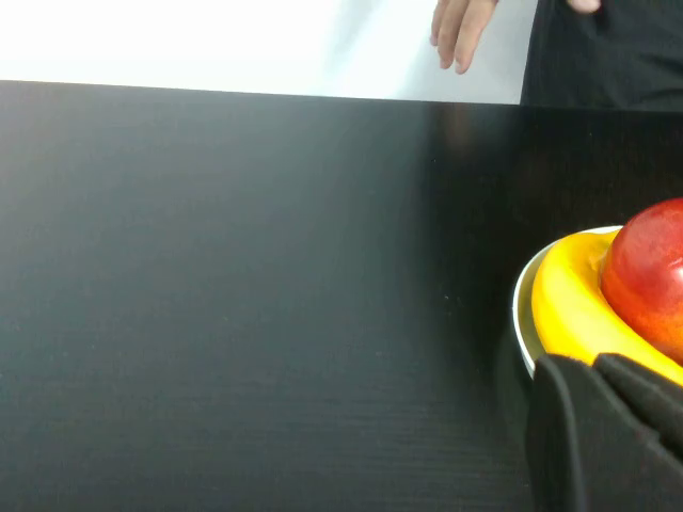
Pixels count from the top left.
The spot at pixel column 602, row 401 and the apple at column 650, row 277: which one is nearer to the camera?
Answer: The spot at pixel column 602, row 401, I think.
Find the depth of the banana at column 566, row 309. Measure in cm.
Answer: 31.3cm from the camera.
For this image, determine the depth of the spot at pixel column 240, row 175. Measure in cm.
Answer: Its depth is about 44.3cm.
